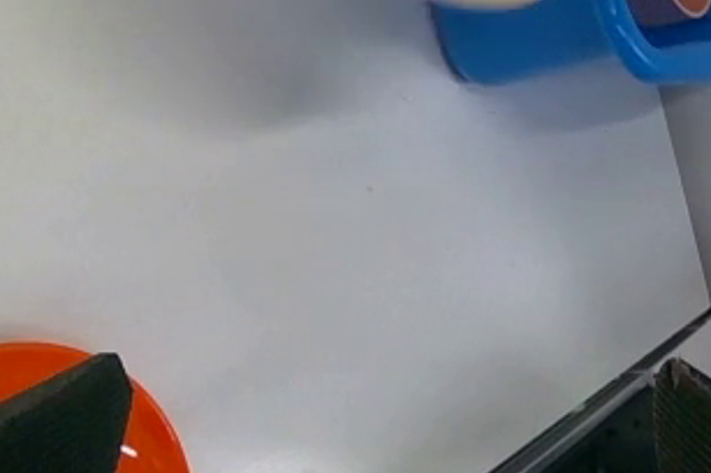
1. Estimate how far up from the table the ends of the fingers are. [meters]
0.264
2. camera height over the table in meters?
0.368
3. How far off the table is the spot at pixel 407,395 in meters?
0.000
